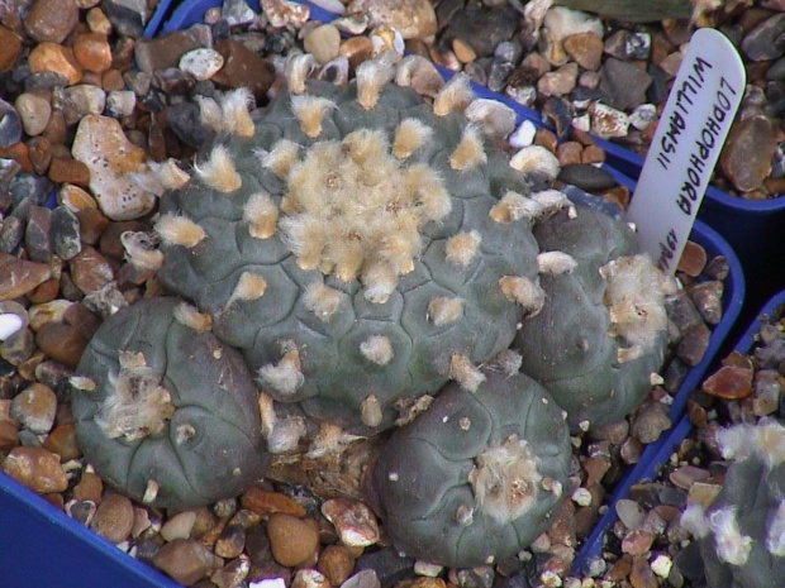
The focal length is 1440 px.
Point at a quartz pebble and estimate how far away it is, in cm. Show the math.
Pixel: (352, 521)
Edges: (326, 501), (376, 541)
Apparent size = √((376 - 326)² + (541 - 501)²) = 64 px
Real size ≈ 1.7 cm
Distance = focal length · real size / apparent size = 1440 · 1.7 / 64 = 38.2 cm
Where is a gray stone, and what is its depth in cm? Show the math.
Pixel: (65, 233)
Edges: (61, 205), (67, 259)
Apparent size = √((67 - 61)² + (259 - 205)²) = 54 px
Real size ≈ 1.5 cm
Distance = focal length · real size / apparent size = 1440 · 1.5 / 54 = 40.0 cm
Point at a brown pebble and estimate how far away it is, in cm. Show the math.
Pixel: (270, 502)
Edges: (242, 497), (304, 510)
Apparent size = √((304 - 242)² + (510 - 497)²) = 63 px
Real size ≈ 1.6 cm
Distance = focal length · real size / apparent size = 1440 · 1.6 / 63 = 36.6 cm
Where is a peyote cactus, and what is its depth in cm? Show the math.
Pixel: (355, 244)
Edges: (169, 191), (541, 297)
Apparent size = √((541 - 169)² + (297 - 191)²) = 387 px
Real size ≈ 9.0 cm
Distance = focal length · real size / apparent size = 1440 · 9.0 / 387 = 33.5 cm
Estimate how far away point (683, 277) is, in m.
0.415
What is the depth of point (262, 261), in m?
0.331
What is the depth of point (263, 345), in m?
0.334
